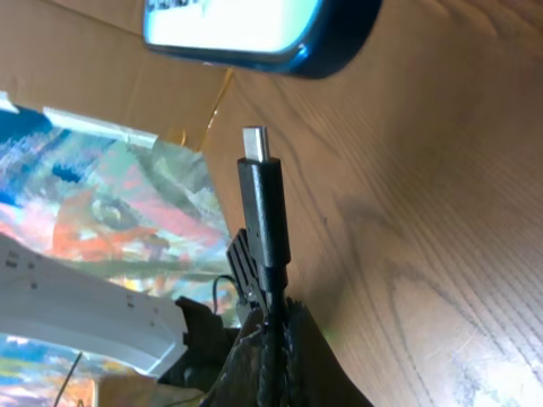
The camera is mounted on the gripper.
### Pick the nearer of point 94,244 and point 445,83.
Point 445,83.

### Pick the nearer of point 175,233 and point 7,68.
Point 7,68.

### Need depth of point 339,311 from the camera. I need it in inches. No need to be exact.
16 inches.

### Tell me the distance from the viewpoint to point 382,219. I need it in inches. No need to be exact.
15 inches.

